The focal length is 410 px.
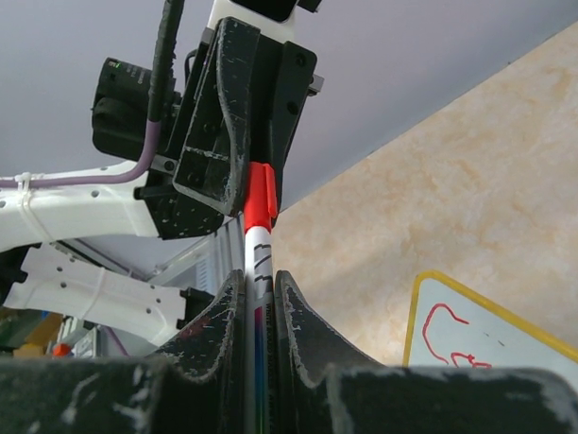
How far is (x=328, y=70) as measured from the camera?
26.34 inches

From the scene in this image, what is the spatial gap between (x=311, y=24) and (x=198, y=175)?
483 mm

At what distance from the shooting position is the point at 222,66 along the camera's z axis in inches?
8.40

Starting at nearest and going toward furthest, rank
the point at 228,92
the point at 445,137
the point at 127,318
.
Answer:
1. the point at 228,92
2. the point at 127,318
3. the point at 445,137

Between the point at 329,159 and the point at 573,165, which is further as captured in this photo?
the point at 329,159

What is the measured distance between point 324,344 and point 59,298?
45.5 centimetres

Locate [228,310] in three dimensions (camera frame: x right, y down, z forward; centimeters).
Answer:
(-1.5, 2.3, 9.8)

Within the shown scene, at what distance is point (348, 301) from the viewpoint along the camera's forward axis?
1.884ft

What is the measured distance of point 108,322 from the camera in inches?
19.06

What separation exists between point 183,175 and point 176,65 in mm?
457

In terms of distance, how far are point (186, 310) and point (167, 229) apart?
18.8cm

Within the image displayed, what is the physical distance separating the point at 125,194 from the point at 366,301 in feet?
1.145

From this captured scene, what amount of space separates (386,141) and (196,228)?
0.517 metres

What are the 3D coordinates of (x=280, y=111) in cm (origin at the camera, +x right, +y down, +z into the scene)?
(-0.5, -5.6, 21.7)

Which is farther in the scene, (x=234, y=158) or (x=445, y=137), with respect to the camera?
(x=445, y=137)

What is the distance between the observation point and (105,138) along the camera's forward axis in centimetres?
31.1

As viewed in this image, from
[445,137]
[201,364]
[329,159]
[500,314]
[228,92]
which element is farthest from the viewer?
[329,159]

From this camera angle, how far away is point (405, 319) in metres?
0.512

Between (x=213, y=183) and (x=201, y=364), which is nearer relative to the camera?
(x=201, y=364)

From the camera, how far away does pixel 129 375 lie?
32 mm

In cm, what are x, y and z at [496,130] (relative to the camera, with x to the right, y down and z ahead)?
(29.7, -12.4, 59.4)

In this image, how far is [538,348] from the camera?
9.95 inches

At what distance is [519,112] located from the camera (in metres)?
0.590
